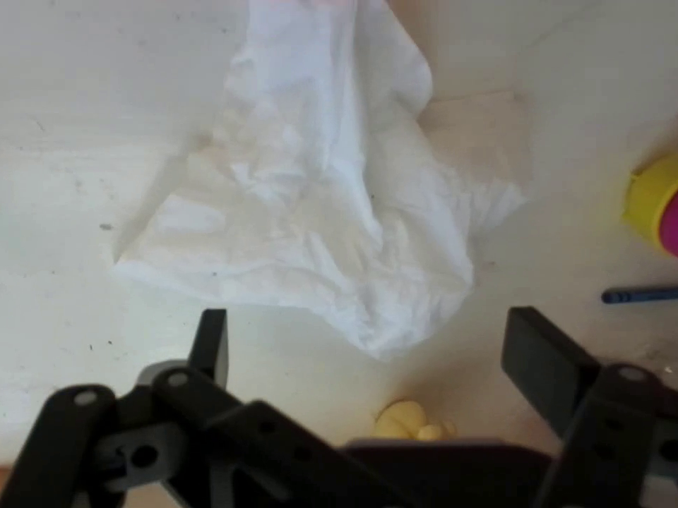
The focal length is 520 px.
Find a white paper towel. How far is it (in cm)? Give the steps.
Position in the image: (320, 219)
Opposite edges: (281, 304), (414, 45)
Apparent size = √((414 − 281)² + (304 − 45)²) = 291 px
Actual size ≈ 14.2 cm
Distance = focal length × actual size / apparent size = 520 × 14.2 / 291 = 25.4 cm
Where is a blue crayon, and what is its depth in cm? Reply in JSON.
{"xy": [665, 293], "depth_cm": 36.1}
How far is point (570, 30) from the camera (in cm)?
25.6
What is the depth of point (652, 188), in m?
0.292
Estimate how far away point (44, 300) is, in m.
0.268
